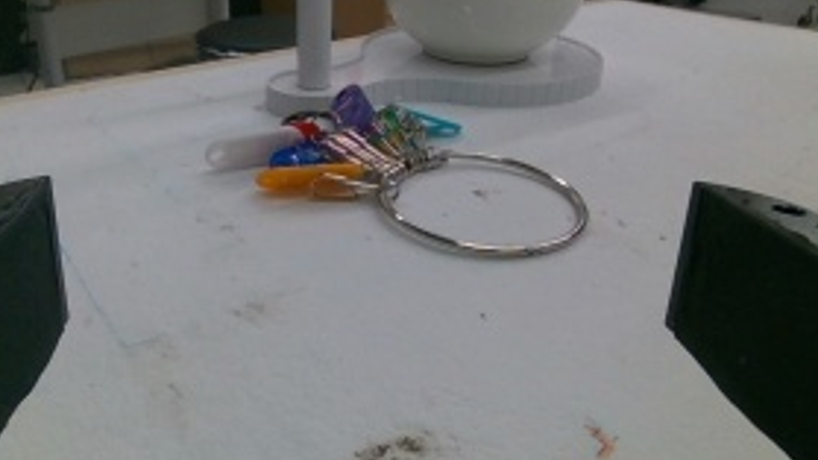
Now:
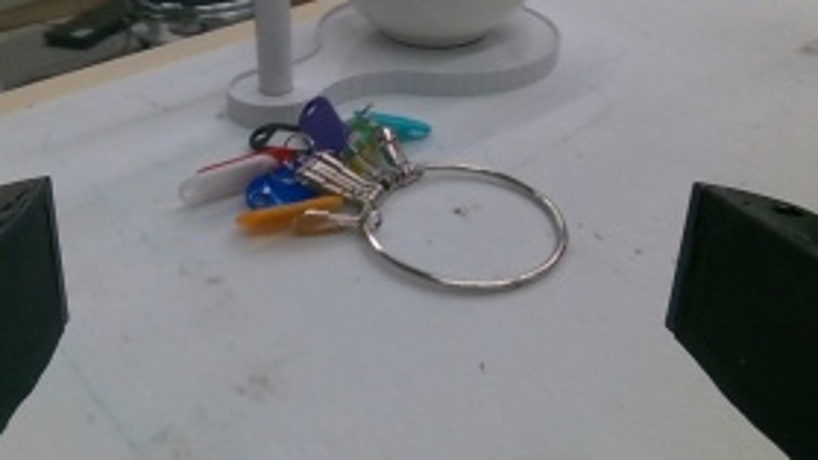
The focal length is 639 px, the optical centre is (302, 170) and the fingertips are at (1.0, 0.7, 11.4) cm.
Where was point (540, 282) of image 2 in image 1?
[554, 254]
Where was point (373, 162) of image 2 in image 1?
[398, 146]
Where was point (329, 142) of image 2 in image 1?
[356, 121]
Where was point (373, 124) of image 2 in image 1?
[402, 113]
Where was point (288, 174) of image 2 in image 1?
[313, 148]
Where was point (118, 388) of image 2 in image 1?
[119, 300]
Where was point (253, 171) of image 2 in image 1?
[280, 142]
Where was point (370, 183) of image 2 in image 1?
[392, 160]
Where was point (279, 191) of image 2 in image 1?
[302, 158]
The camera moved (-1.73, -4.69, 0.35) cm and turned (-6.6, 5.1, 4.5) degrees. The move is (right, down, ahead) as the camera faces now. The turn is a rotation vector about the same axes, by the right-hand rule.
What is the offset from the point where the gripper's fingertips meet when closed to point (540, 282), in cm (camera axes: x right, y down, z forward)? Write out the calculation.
In image 1: (554, 254)
Lens distortion: small
Without the rotation = (554, 254) rotated by (6.6, -5.1, -4.5) degrees = (492, 161)
Parallax in y = 161 - 282 = -121 px
Pixels from centre = 161 - 170 = -9 px
Depth = (focal length × move down - pixels from centre × move ahead) / parallax = (639 × (-4.69) - (-9) × 0.35) / (-121) = (-2996.91 - (-3.15)) / (-121) = -2993.76 / (-121) = 24.7 cm
Right of the camera = (x - centre x) × depth / focal length = (540 - 302) × 24.7 / 639 = 9.2 cm
Down from the camera = (y - centre y) × depth / focal length = (282 - 170) × 24.7 / 639 = 4.3 cm
Offset = (right, down, depth) - fingertips = (9.2, 4.3, 24.7) - (1.0, 0.7, 11.4) = (8.2, 3.6, 13.3) cm
Would the fingertips close on that exact spot? no
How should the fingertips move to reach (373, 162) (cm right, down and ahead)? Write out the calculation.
In image 1: (398, 146)
Lens distortion: small
Without the rotation = (398, 146) rotated by (6.6, -5.1, -4.5) degrees = (336, 67)
Parallax in y = 67 - 162 = -95 px
Pixels from centre = 67 - 170 = -103 px
Depth = (focal length × move down - pixels from centre × move ahead) / parallax = (639 × (-4.69) - (-103) × 0.35) / (-95) = (-2996.91 - (-36.05)) / (-95) = -2960.86 / (-95) = 31.2 cm
Right of the camera = (x - centre x) × depth / focal length = (373 - 302) × 31.2 / 639 = 3.5 cm
Down from the camera = (y - centre y) × depth / focal length = (162 - 170) × 31.2 / 639 = -0.4 cm
Offset = (right, down, depth) - fingertips = (3.5, -0.4, 31.2) - (1.0, 0.7, 11.4) = (2.5, -1.1, 19.8) cm
Would the fingertips close on that exact spot? no
